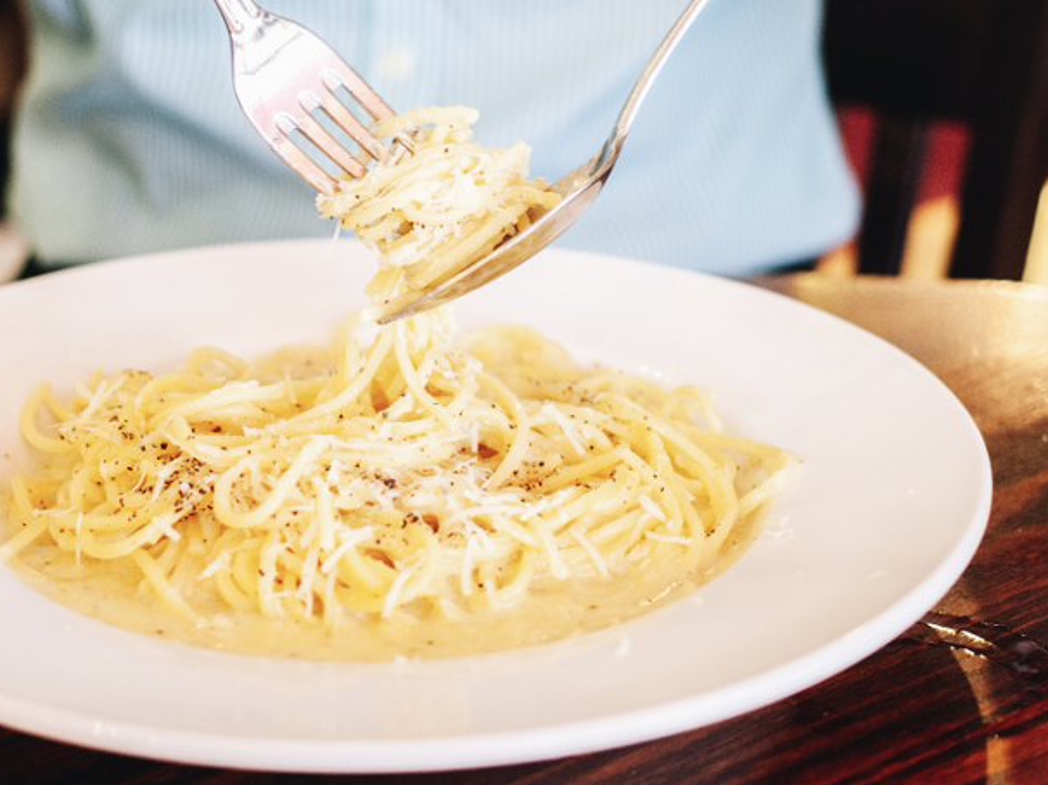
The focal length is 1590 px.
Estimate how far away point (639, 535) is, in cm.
36.5
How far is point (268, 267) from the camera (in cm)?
47.5
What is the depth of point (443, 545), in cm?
34.9
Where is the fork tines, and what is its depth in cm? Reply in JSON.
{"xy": [322, 135], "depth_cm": 36.0}
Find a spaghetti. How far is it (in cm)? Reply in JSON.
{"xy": [386, 471], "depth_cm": 37.0}
